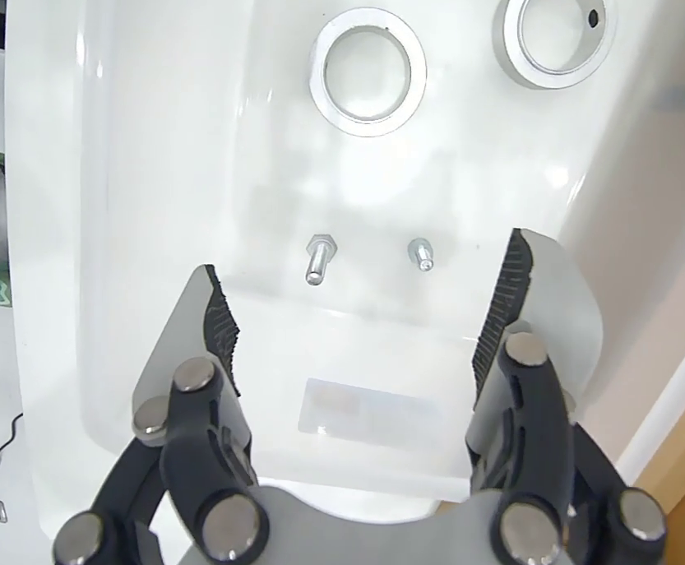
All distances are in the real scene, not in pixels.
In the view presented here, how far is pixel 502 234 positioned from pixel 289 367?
0.126m

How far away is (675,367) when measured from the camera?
0.412ft

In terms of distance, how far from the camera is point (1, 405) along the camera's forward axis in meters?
1.207

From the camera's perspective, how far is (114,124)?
10.5 centimetres

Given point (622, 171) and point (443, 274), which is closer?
point (622, 171)

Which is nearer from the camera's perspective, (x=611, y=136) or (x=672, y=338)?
(x=672, y=338)

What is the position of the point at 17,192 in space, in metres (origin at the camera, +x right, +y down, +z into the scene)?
(-0.158, -0.044, 0.202)

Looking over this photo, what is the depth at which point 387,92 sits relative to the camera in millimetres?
174

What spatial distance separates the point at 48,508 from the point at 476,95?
398 millimetres

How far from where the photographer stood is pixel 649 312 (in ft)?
0.458

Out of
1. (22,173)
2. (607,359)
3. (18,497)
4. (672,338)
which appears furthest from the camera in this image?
(18,497)

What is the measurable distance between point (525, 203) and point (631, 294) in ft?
0.226

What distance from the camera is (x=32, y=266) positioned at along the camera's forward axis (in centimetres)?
21.9

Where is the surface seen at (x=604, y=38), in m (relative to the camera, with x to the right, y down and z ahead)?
(0.110, -0.105, 0.150)

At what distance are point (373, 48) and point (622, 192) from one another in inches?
5.08

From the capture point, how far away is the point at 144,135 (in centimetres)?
18.5

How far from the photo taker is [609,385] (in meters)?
0.154

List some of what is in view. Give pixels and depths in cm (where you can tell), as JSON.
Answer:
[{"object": "short bolt", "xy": [419, 252], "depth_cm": 19.7}, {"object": "tray", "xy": [150, 156], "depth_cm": 18.8}, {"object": "plain ring", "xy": [367, 74]}, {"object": "drilled ring", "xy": [558, 34]}, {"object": "long bolt", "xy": [315, 257], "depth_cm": 19.3}]
